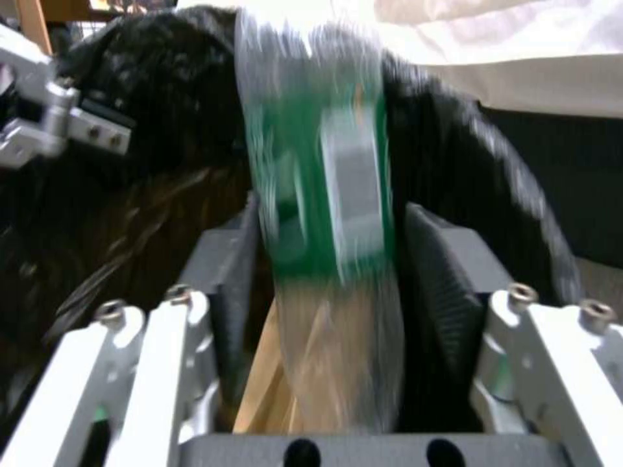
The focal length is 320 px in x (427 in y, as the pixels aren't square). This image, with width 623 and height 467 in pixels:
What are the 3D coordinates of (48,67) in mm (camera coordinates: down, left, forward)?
(-56, 123, 149)

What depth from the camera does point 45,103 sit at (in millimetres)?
147

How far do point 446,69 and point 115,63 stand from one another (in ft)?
1.05

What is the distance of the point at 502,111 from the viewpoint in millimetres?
354

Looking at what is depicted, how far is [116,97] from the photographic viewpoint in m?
0.17

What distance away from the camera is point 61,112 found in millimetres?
150

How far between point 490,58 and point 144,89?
1.034ft

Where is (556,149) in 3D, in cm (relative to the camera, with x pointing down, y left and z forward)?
(-6.2, -25.5, 33.1)

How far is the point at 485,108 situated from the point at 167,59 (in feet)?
1.10

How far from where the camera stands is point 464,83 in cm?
35.2

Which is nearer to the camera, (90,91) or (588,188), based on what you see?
(90,91)

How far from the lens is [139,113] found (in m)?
0.17

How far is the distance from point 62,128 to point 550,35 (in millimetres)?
368

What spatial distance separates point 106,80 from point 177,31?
0.136 feet

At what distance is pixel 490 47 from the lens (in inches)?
12.42

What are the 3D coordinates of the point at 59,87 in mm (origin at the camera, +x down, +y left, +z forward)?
(-51, 121, 152)

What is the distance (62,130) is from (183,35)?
0.07m

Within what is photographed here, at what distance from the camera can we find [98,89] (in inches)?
6.48

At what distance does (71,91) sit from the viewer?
154 mm
